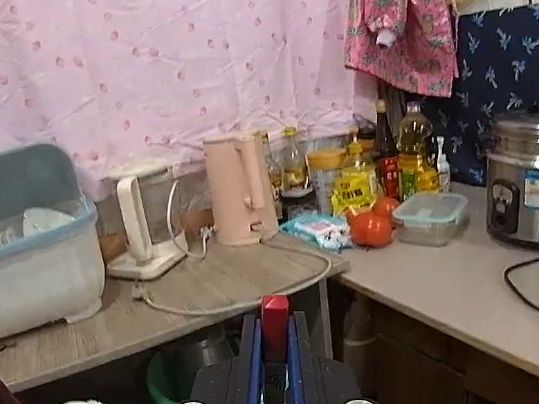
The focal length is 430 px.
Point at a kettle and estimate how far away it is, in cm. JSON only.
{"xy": [243, 206], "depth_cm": 95.1}
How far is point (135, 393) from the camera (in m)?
0.934
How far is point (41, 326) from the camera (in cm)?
69.0
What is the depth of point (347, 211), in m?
1.002
